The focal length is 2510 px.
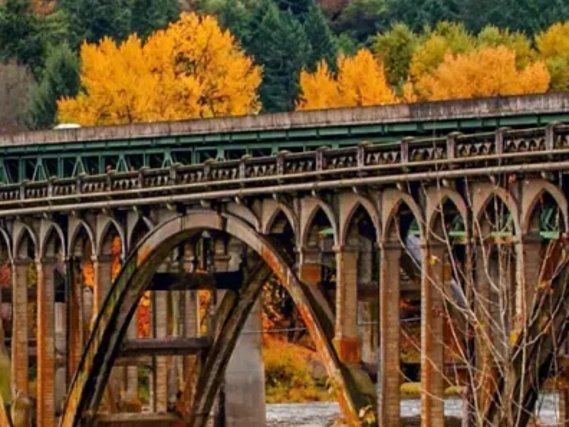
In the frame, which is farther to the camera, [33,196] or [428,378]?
[33,196]

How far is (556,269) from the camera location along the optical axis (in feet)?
125

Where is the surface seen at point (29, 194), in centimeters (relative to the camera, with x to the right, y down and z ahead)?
(-556, -41, 5479)

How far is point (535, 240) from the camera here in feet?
127

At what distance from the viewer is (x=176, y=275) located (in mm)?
51287

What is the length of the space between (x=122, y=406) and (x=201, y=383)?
824cm

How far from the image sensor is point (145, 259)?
5031 cm

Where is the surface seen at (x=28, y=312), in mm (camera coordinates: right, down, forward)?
(-5572, 2163, 54544)

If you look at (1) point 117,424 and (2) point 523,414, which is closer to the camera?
(2) point 523,414

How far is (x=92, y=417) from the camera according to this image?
51472mm

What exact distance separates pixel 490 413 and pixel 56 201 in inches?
581

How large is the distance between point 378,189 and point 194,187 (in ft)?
22.1

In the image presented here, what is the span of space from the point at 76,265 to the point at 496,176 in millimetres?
16236

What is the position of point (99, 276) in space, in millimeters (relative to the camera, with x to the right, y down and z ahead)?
(-3782, 1300, 51580)

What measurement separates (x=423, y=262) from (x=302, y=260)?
13.5ft

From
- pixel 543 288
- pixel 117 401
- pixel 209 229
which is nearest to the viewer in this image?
pixel 543 288

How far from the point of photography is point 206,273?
5136 centimetres

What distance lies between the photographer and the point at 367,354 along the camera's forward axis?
160 ft

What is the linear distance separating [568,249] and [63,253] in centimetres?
1794

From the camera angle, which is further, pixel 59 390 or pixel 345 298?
pixel 59 390

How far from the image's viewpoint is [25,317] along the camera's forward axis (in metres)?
54.2

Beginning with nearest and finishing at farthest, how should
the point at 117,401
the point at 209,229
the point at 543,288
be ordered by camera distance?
the point at 543,288 → the point at 209,229 → the point at 117,401

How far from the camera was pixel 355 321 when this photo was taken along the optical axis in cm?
4327
